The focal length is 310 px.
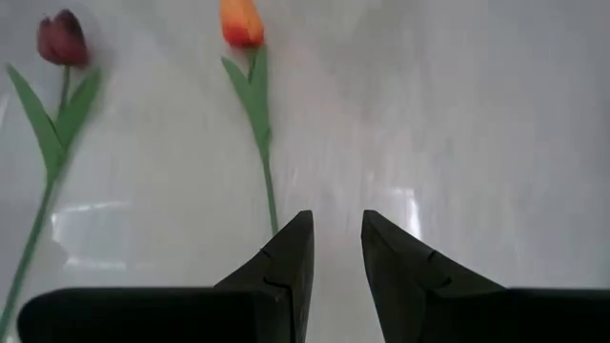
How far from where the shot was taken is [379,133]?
248mm

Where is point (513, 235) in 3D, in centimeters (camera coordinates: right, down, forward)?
(14.3, 4.3, 21.4)

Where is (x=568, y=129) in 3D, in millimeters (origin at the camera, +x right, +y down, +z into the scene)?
(195, -34, 229)

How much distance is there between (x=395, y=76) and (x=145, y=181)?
0.758 ft

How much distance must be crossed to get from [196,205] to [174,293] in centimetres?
22.9

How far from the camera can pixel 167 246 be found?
9.66 inches

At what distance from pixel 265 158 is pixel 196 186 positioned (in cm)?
6.2

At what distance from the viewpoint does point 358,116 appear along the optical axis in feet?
0.837

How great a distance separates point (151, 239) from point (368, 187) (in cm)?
17.9

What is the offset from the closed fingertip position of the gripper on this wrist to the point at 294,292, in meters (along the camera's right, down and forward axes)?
(-0.014, 0.006, -0.044)

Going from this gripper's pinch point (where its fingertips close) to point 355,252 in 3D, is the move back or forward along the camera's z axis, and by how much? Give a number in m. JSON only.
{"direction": "forward", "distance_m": 0.116}

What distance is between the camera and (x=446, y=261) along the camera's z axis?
0.069 meters

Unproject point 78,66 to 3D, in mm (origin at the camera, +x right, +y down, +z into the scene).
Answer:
(-233, -109, 309)

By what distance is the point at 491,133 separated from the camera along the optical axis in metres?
0.236

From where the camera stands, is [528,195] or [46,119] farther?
[46,119]

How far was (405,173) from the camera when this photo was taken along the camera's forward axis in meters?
0.237

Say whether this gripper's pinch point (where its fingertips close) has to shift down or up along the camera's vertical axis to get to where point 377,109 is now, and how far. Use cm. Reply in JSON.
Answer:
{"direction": "up", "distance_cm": 7.2}

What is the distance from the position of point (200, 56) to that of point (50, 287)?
23.4 cm

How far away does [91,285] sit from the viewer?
24.4 centimetres

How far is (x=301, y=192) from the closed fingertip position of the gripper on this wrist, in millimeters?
135

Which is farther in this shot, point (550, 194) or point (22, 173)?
point (22, 173)

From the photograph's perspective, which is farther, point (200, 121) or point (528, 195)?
point (200, 121)

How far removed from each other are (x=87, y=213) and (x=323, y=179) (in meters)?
0.205

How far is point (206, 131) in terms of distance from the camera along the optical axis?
10.64 inches

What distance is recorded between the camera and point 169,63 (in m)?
0.296
